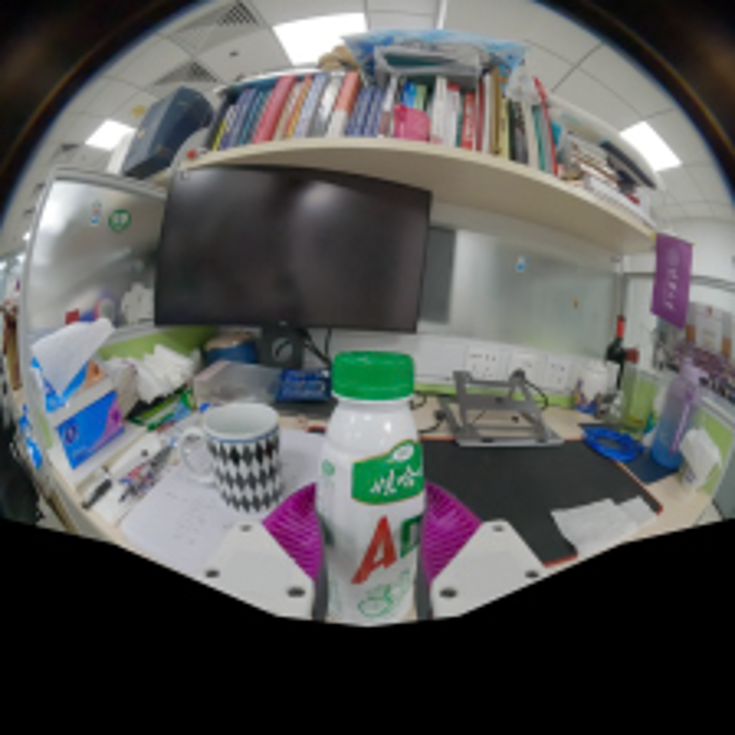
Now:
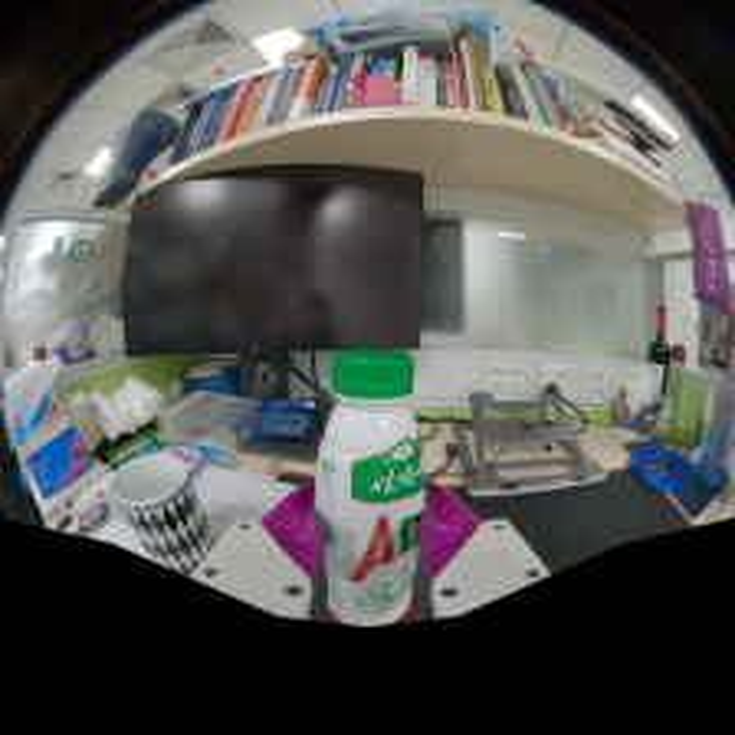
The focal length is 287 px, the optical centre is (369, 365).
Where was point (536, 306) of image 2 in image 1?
[510, 306]
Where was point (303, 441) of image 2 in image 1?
[323, 402]
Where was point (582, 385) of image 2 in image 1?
[544, 373]
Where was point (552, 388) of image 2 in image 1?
[520, 373]
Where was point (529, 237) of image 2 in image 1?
[511, 250]
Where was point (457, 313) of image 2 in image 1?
[444, 306]
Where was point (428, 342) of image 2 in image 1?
[421, 329]
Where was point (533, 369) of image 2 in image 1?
[504, 356]
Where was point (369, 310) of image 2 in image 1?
[378, 299]
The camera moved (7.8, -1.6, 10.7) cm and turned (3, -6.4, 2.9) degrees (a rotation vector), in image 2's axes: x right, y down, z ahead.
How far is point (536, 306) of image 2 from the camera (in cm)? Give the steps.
Same point in image 1: (510, 306)
Lens distortion: too large to triangulate
Depth ≈ 51.6 cm
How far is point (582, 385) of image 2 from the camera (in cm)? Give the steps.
Same point in image 1: (544, 373)
Lens distortion: too large to triangulate
Depth ≈ 49.5 cm
